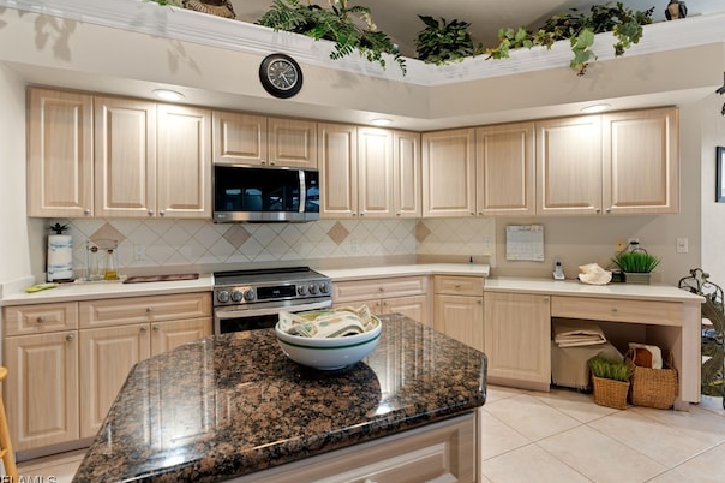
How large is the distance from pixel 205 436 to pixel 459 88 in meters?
3.15

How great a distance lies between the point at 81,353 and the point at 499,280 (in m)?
3.23

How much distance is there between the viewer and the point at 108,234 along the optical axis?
9.05ft

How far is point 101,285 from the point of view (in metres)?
2.46

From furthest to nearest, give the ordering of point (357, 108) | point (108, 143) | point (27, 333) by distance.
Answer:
point (357, 108) > point (108, 143) > point (27, 333)

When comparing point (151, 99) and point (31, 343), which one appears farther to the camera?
point (151, 99)

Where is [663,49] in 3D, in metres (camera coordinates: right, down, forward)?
(2.13, -1.36, 2.61)

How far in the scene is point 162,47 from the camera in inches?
91.7

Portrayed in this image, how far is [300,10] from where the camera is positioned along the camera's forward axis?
2652mm

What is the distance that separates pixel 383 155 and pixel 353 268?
3.68 ft

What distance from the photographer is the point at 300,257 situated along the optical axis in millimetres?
3427

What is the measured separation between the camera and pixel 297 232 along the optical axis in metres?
3.42

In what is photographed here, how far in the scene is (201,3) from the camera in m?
2.46

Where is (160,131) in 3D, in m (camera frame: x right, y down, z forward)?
(-1.46, -0.79, 2.60)

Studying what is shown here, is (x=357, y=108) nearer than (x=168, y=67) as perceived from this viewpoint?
No

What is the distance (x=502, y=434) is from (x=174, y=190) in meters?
2.84

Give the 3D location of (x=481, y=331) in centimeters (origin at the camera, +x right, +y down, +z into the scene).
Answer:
(102, 77, 315)

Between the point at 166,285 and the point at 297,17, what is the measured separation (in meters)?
2.09

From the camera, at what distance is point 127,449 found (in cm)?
69

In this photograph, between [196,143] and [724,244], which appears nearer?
[196,143]

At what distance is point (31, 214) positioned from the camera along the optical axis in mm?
2278

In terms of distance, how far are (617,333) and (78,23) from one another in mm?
4602

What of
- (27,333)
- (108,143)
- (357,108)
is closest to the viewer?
(27,333)
